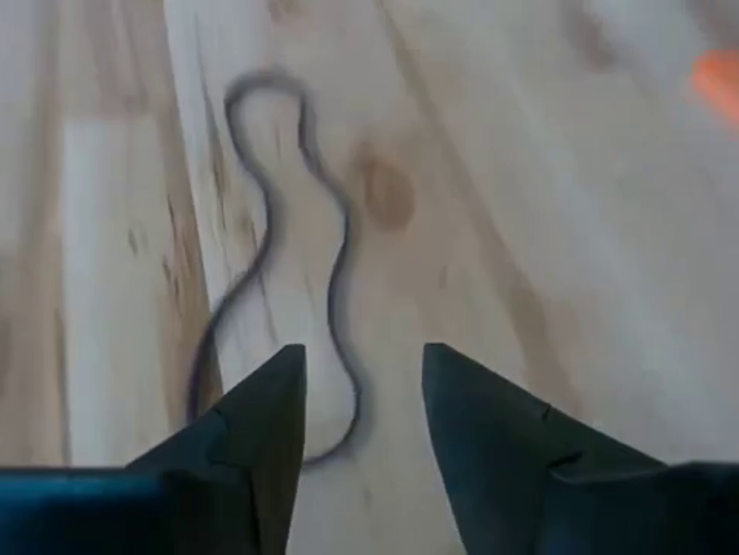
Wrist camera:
Depth comparison between the surface at (x=365, y=67) and the surface at (x=0, y=406): which is farther?
=> It would be the surface at (x=365, y=67).
From the camera, how far is the surface at (x=259, y=461)?
=> Maybe 2.3 in.
Find the distance between the surface at (x=46, y=136) and the camera.
=> I'd estimate 6.8 in.
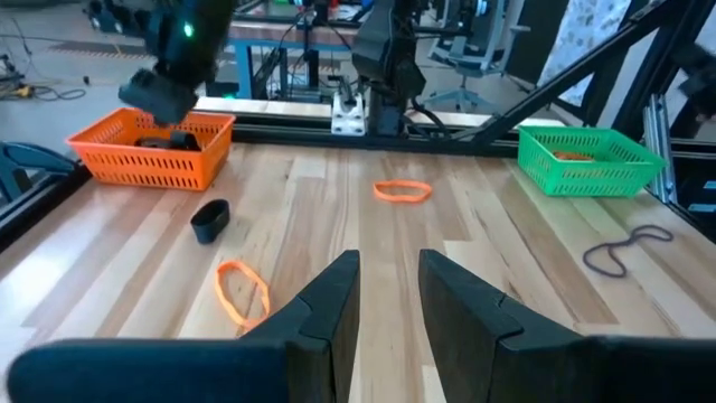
Depth comparison between the surface at (x=698, y=190) and the surface at (x=575, y=278): which is farther?
=> It would be the surface at (x=698, y=190).
From the camera, how far is the surface at (x=144, y=83)?
=> Maybe 12.6 in.
Find the distance between the surface at (x=27, y=198) and the camera.
=> I'd estimate 14.2 in.
